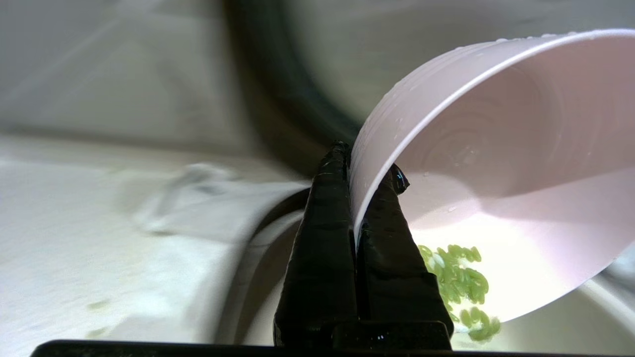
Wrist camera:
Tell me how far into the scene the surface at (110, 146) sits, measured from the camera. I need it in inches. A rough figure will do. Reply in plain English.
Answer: In camera coordinates, the surface at (110, 146) has a depth of 18 inches.
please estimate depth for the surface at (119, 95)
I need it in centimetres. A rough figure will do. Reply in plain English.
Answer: In this image, the depth of the surface at (119, 95) is roughly 40 centimetres.
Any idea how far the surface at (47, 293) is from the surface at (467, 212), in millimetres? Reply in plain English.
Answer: The segment joining the surface at (47, 293) and the surface at (467, 212) has a length of 385 millimetres.
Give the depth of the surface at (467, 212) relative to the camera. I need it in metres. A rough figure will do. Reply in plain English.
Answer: From the lens, the surface at (467, 212) is about 0.17 metres away.
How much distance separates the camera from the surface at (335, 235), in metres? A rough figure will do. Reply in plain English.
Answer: The z-distance from the camera to the surface at (335, 235) is 0.09 metres.
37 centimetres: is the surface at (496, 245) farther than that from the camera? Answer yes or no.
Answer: No.
